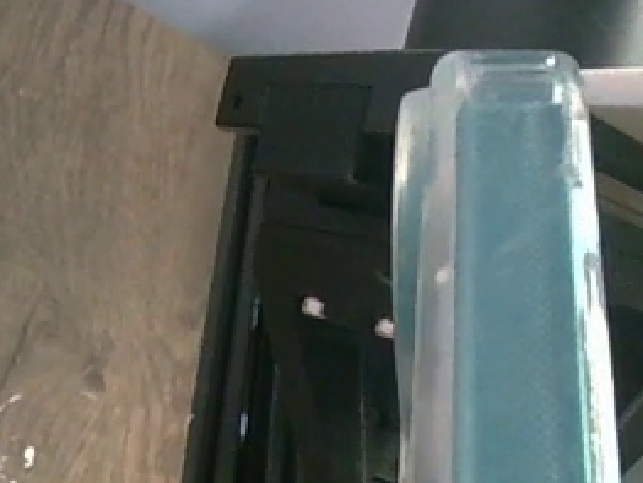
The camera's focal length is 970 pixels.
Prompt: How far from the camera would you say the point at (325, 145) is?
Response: 0.15 m

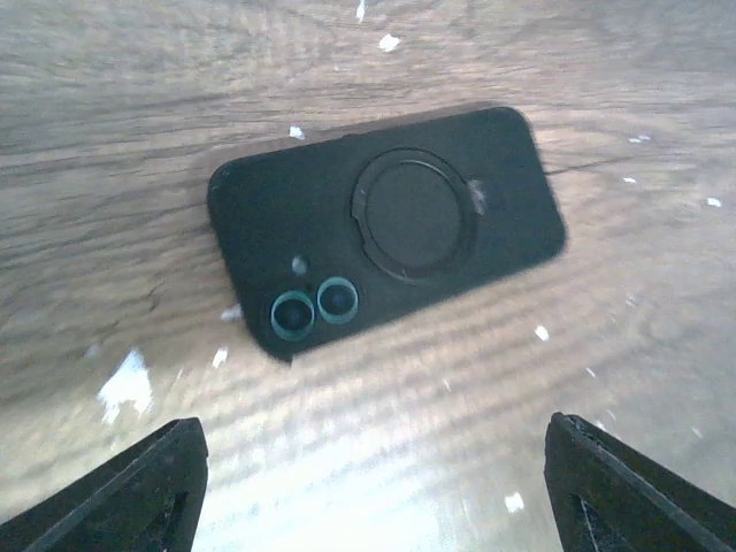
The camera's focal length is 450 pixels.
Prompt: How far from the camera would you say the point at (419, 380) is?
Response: 0.19 m

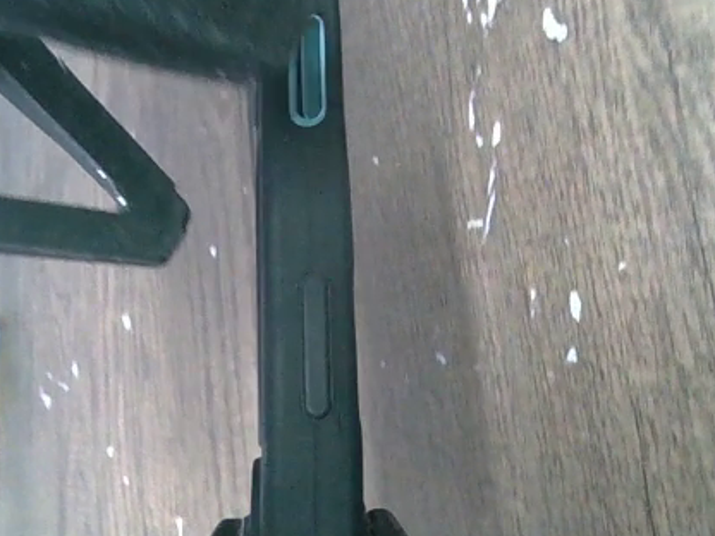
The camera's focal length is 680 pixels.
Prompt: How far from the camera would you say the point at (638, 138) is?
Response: 0.21 m

